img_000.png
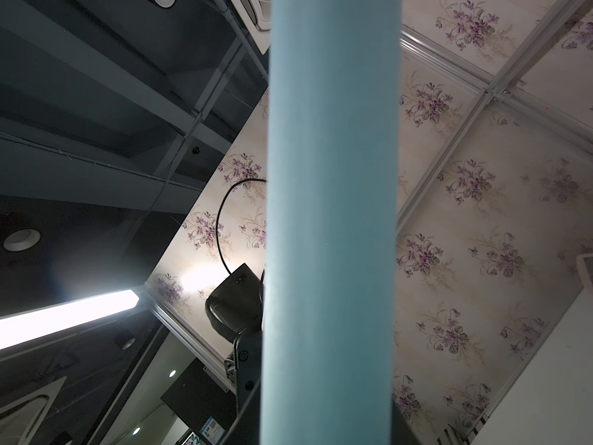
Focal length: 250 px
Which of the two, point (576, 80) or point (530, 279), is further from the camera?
Point (530, 279).

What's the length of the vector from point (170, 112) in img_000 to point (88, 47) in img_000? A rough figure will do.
702mm.

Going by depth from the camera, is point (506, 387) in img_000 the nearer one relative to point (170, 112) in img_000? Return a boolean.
True

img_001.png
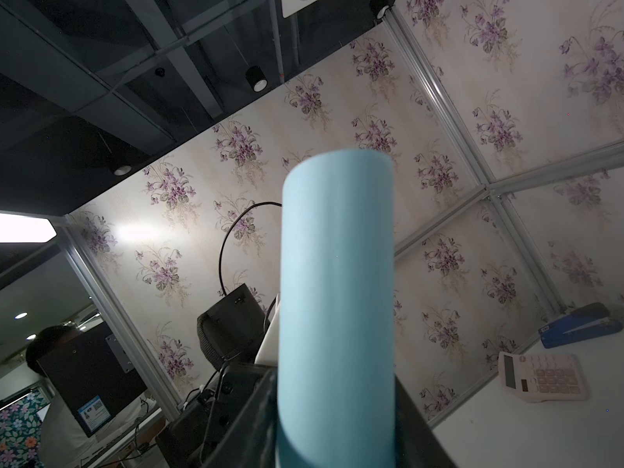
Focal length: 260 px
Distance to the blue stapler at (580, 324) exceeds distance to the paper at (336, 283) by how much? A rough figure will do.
531mm.

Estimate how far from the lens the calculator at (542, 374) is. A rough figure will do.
568mm.

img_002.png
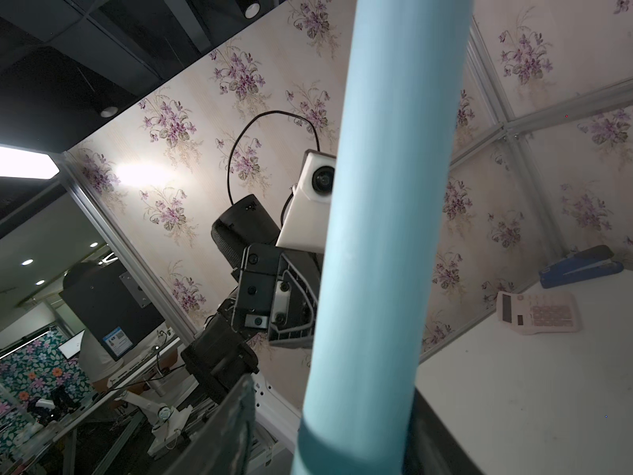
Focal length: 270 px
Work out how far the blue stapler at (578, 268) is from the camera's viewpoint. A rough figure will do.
651mm.

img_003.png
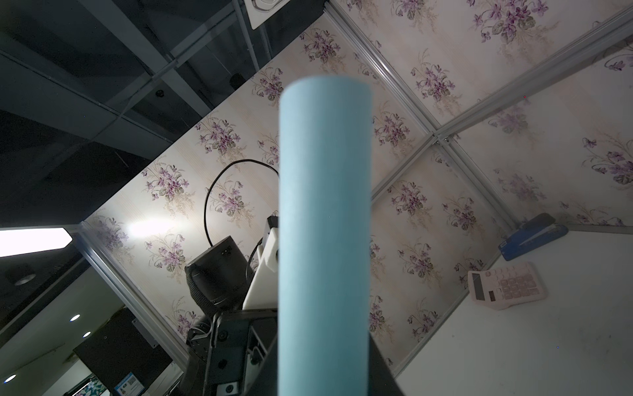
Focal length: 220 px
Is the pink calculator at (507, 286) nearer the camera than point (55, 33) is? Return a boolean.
True

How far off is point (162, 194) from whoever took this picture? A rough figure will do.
695mm.

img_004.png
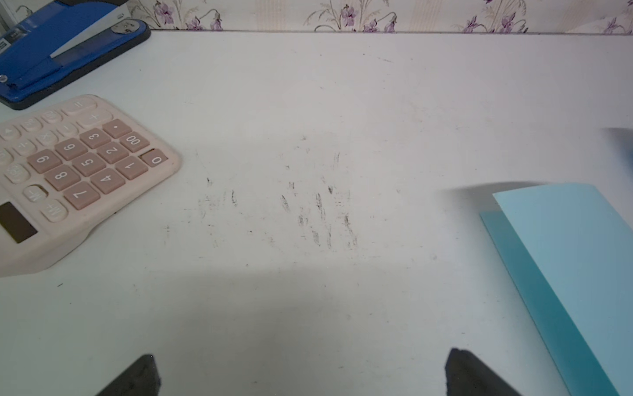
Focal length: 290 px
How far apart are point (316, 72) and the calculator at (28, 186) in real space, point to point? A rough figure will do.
263mm.

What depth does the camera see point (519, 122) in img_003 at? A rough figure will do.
555mm.

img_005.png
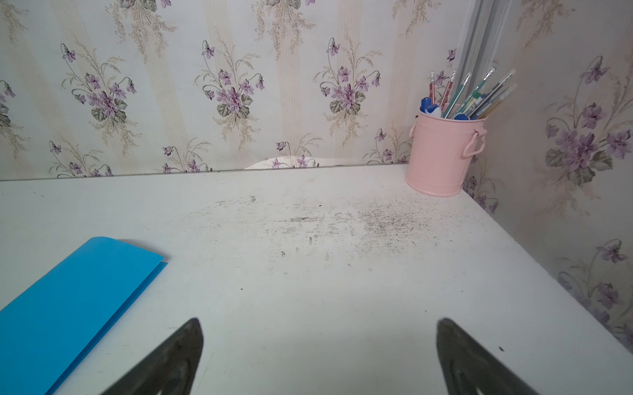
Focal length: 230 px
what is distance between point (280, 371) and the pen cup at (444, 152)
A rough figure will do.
348mm.

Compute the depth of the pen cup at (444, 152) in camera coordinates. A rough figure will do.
366mm.

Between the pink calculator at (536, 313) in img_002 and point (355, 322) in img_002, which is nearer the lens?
Point (355, 322) in img_002.

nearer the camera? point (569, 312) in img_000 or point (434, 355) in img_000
Point (569, 312) in img_000.

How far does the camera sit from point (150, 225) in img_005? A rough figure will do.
339mm.

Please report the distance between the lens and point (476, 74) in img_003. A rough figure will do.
555mm.

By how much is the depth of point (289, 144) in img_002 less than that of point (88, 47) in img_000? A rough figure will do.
926mm.

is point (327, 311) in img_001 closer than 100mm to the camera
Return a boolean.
True

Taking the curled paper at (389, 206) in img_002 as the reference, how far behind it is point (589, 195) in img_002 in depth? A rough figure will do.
581mm.

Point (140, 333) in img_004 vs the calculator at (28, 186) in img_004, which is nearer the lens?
Point (140, 333) in img_004.

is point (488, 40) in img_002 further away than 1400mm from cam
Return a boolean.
False

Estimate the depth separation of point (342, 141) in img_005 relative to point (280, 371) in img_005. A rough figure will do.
341mm.

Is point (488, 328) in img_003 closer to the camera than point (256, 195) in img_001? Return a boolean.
True

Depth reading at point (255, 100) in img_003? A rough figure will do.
737mm.

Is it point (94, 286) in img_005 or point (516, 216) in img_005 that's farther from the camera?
Point (516, 216) in img_005.

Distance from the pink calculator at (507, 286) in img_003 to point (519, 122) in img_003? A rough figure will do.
386mm.

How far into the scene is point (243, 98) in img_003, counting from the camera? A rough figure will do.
733mm.

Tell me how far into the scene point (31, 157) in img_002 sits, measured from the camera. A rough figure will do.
534mm.

